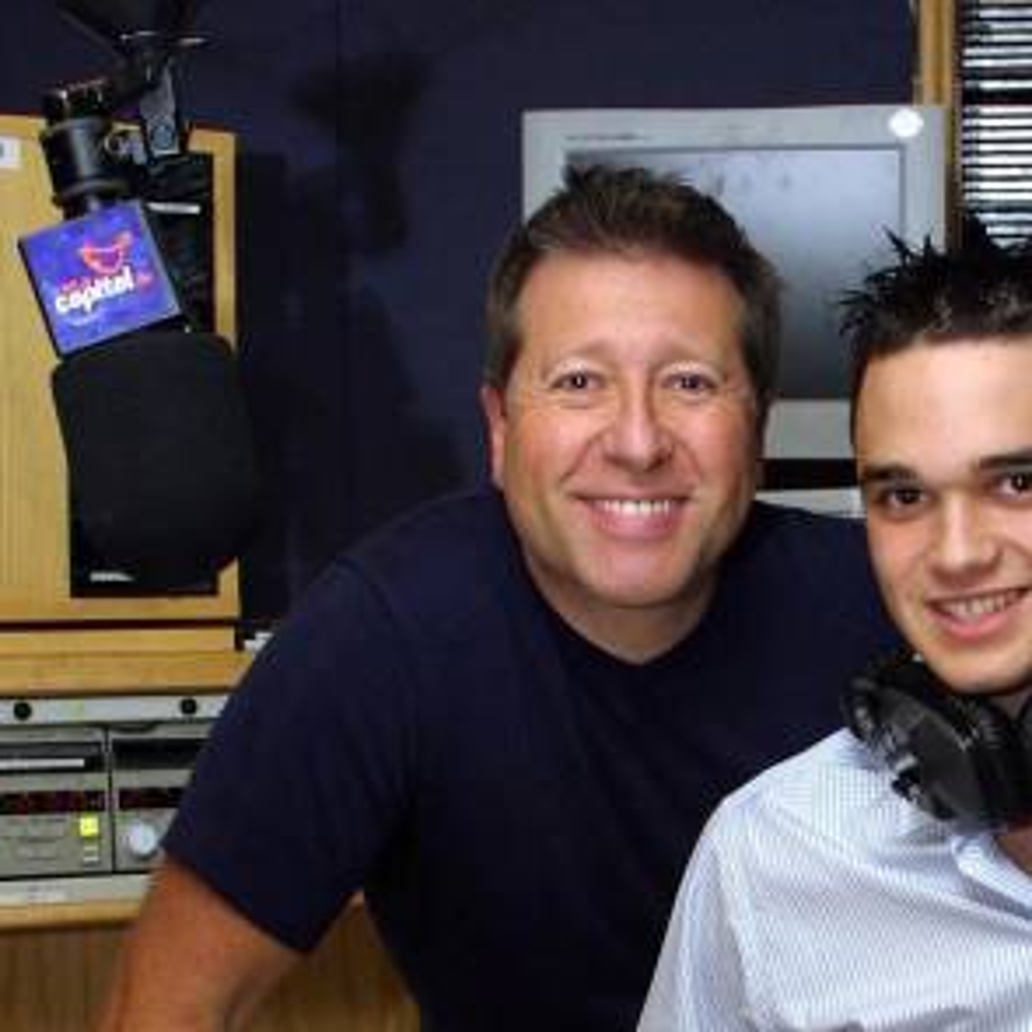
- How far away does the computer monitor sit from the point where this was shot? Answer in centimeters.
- 311 cm or so.
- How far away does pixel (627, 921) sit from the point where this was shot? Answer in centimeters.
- 270 cm or so.
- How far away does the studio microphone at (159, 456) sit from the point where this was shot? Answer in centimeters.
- 283 cm or so.
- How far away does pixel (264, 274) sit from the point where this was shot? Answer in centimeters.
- 351 cm or so.
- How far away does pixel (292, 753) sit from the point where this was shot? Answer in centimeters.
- 259 cm or so.
